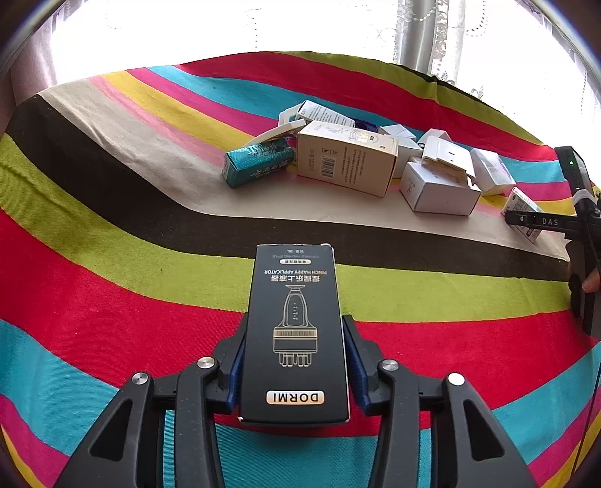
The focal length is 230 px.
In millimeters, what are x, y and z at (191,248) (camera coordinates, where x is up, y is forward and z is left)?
(8, 158, 77)

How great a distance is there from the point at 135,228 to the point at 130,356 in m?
0.096

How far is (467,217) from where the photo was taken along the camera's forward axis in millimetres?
200

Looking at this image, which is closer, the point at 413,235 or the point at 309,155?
the point at 413,235

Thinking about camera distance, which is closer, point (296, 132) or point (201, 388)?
point (201, 388)

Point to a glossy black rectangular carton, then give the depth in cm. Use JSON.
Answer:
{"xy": [294, 334], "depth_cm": 8.7}

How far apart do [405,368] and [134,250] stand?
0.179 meters

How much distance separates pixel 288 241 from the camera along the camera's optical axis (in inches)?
6.58

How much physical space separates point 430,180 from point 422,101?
8.73 inches

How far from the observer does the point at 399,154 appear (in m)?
0.214

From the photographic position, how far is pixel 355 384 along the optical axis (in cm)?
7.8

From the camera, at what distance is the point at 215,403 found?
0.064 metres

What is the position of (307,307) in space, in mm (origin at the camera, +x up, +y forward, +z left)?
(-20, 94, -5)

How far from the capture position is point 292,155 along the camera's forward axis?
0.214 m

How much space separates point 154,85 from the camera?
0.176 m

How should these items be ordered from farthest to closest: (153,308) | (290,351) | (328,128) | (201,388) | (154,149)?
(328,128) > (154,149) > (153,308) > (290,351) > (201,388)

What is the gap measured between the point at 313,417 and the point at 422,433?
0.071 m

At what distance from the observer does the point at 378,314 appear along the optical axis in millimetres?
130
